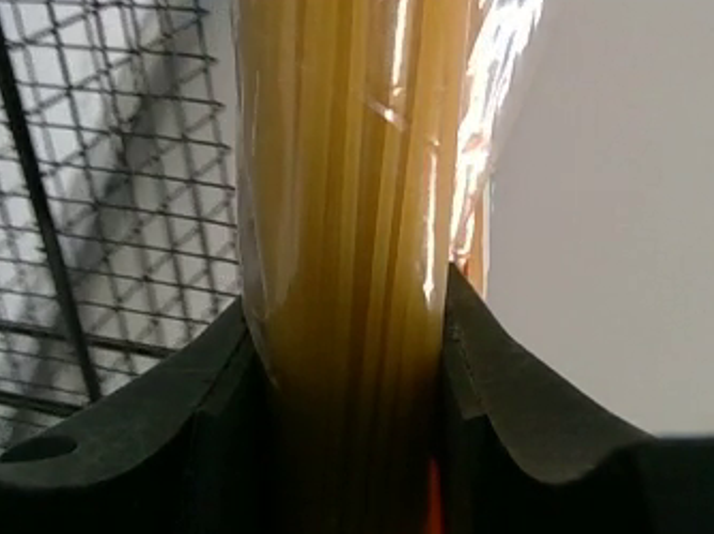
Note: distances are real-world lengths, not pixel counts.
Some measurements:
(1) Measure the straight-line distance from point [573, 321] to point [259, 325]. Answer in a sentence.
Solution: The segment joining point [573, 321] and point [259, 325] has a length of 377 millimetres.
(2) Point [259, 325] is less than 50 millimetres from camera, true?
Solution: no
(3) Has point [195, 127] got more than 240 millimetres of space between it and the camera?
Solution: yes
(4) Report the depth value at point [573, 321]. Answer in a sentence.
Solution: The distance between the lens and point [573, 321] is 454 millimetres.
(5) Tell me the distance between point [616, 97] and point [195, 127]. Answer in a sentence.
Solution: Point [195, 127] lies at a distance from point [616, 97] of about 275 millimetres.
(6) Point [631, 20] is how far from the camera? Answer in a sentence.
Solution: The estimated depth of point [631, 20] from the camera is 522 millimetres.
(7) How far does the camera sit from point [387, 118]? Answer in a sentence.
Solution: The camera is separated from point [387, 118] by 87 millimetres.
